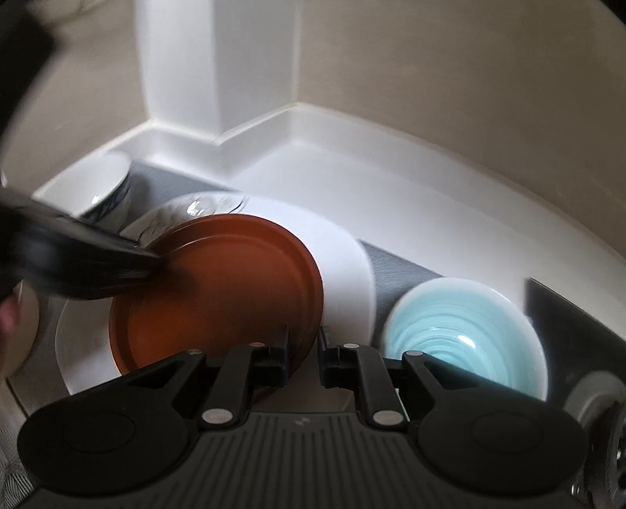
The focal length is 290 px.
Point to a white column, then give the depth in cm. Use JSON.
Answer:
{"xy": [219, 59], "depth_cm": 23.5}

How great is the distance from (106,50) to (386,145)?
0.373 meters

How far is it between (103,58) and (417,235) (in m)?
0.419

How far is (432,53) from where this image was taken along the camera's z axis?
0.235m

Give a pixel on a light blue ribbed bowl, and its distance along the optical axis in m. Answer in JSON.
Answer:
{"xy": [462, 329], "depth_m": 0.185}

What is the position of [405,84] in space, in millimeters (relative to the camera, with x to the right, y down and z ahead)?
(116, -206, 279)

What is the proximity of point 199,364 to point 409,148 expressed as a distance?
0.331 metres

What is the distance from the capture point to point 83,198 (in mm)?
230

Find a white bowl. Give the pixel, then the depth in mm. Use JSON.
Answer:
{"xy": [102, 192], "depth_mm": 225}

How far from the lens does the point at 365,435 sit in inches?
2.01

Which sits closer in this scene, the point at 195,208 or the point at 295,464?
the point at 295,464

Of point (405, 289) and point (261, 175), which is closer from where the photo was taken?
point (405, 289)

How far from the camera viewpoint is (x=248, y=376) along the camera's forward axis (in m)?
0.077

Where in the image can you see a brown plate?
[219,290]

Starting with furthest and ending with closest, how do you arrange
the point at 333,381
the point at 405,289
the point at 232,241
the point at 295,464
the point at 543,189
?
the point at 543,189 > the point at 405,289 > the point at 232,241 > the point at 333,381 > the point at 295,464

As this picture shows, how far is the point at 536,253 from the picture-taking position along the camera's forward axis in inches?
10.76

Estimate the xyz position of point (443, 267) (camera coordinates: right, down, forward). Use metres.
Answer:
(0.129, 0.004, 0.251)

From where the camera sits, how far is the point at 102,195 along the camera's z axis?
0.221 metres

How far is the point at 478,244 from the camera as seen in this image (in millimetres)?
275

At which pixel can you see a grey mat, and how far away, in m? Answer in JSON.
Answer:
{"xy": [403, 270], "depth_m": 0.238}

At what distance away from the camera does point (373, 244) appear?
10.43 inches

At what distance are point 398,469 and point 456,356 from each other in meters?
0.175
